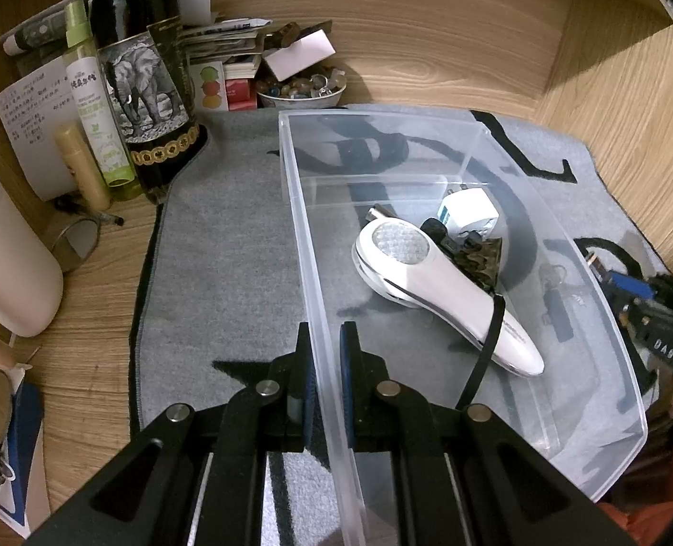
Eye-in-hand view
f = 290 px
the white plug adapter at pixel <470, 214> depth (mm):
193
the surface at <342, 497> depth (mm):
68
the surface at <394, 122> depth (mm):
184
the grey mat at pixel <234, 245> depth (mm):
202
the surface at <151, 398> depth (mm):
138
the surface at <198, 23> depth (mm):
176
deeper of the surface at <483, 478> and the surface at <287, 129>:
surface at <287, 129>
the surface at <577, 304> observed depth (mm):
137
